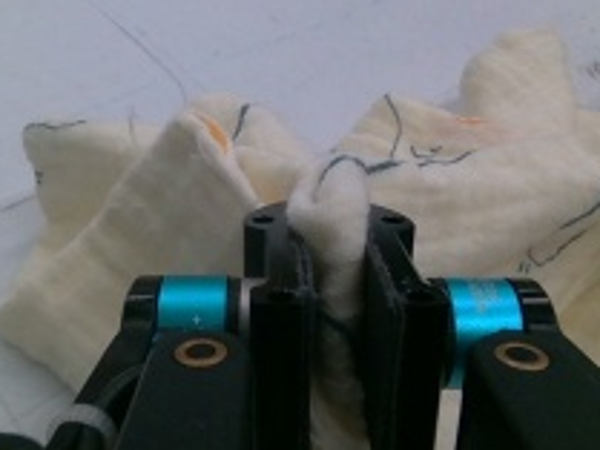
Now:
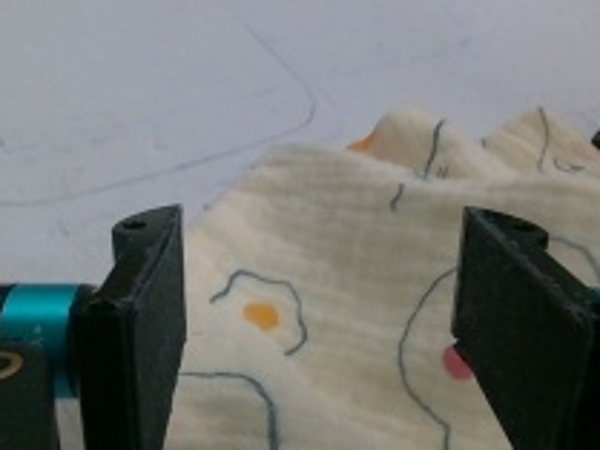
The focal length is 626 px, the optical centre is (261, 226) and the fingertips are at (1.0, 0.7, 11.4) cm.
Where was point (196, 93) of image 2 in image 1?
[39, 110]
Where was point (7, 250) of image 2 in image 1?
out of view
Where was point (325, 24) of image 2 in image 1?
[208, 2]
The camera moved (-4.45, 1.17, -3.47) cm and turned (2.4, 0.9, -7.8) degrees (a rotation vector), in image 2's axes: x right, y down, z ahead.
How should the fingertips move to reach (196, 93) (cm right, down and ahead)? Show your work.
Match in image 1: (39, 110)
Lens distortion: small
With the camera's turn undone = (39, 110) rotated by (-2.4, -0.9, 7.8) degrees = (46, 107)
Shift in x = 46 - 196 = -150 px
Pixels from centre = 46 - 261 = -215 px
Depth = (focal length * move right - pixels from centre * move ahead) / shift = (626 * (-4.45) - (-215) * (-3.47)) / (-150) = (-2785.7 - 746.05) / (-150) = -3531.75 / (-150) = 23.5 cm
Right of the camera = (x - centre x) * depth / focal length = (196 - 261) * 23.5 / 626 = -2.4 cm
Down from the camera = (y - centre y) * depth / focal length = (93 - 226) * 23.5 / 626 = -5.0 cm
Offset = (right, down, depth) - fingertips = (-2.4, -5.0, 23.5) - (1.0, 0.7, 11.4) = (-3.4, -5.7, 12.1) cm
Between the fingers? no
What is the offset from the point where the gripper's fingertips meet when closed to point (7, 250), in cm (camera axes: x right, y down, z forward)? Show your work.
Match in image 1: out of view, so can't triangulate
Depth: about 16.5 cm
Right of the camera = (x - centre x) * depth / focal length = (7 - 261) * 16.5 / 626 = -6.7 cm
Down from the camera = (y - centre y) * depth / focal length = (250 - 226) * 16.5 / 626 = 0.6 cm
Offset = (right, down, depth) - fingertips = (-6.7, 0.6, 16.5) - (1.0, 0.7, 11.4) = (-7.7, -0.1, 5.1) cm
Between the fingers? no
